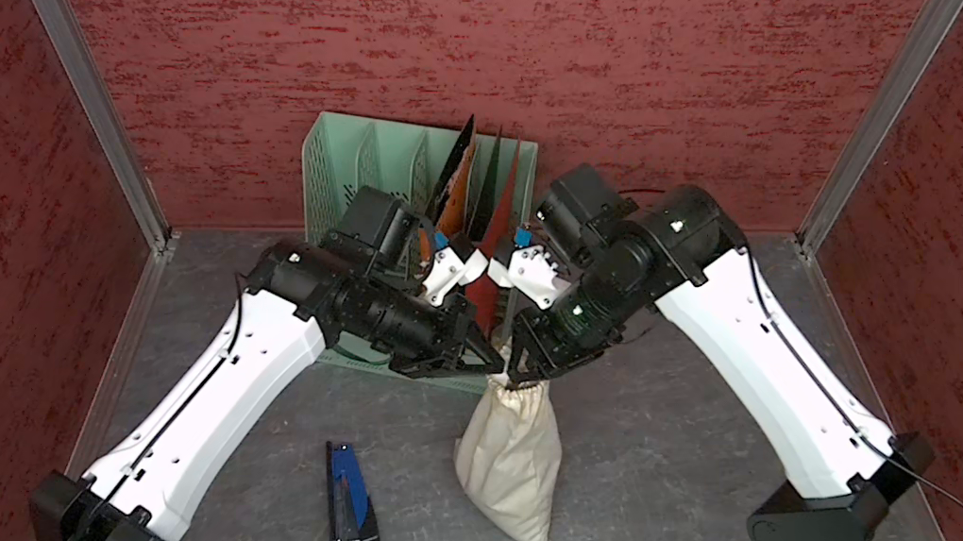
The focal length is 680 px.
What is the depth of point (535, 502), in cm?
83.2
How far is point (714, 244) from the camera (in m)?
0.497
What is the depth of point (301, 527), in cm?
89.3
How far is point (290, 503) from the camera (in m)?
0.916
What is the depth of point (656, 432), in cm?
98.9
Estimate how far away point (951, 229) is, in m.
0.931
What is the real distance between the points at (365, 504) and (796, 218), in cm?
91.9
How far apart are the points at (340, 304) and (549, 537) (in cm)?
51.3
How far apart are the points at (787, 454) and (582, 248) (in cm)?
22.1
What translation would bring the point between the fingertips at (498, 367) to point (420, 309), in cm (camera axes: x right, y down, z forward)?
-7.8, -6.2, -6.9
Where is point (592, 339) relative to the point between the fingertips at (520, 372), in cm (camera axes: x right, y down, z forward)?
5.5, -4.1, -10.1
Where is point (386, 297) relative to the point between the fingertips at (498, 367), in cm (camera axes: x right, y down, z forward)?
-10.7, -7.3, -9.0
